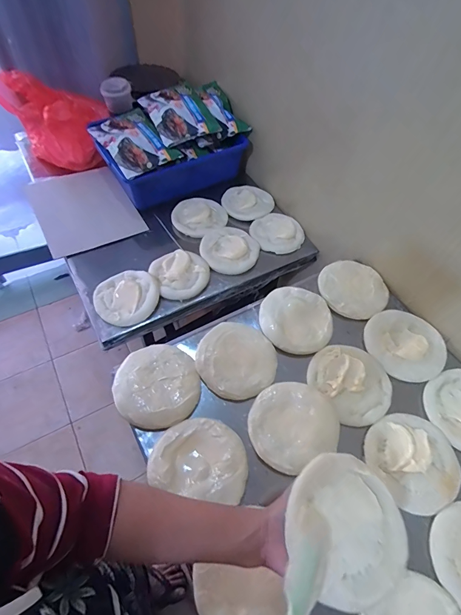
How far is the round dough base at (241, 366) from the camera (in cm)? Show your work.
Edge pixels: (194, 361), (277, 361)
Actual size ≈ 15.2 cm
Size in the image = 277 - 194 = 83 px
Focal length ≈ 340 px
Depth = focal length · actual size / size in the image = 340 · 15.2 / 83 = 62.3 cm
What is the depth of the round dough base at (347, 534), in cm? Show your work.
Edge pixels: (349, 454), (349, 613)
Actual size ≈ 18.2 cm
Size in the image = 613 - 454 = 159 px
Depth = focal length · actual size / size in the image = 340 · 18.2 / 159 = 38.9 cm
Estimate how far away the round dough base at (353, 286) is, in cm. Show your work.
Edge pixels: (318, 290), (388, 290)
Actual size ≈ 15.3 cm
Size in the image = 388 - 318 = 70 px
Depth = focal length · actual size / size in the image = 340 · 15.3 / 70 = 74.3 cm
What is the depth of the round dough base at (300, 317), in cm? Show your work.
Edge pixels: (258, 321), (332, 321)
Actual size ≈ 14.9 cm
Size in the image = 332 - 258 = 74 px
Depth = focal length · actual size / size in the image = 340 · 14.9 / 74 = 68.5 cm
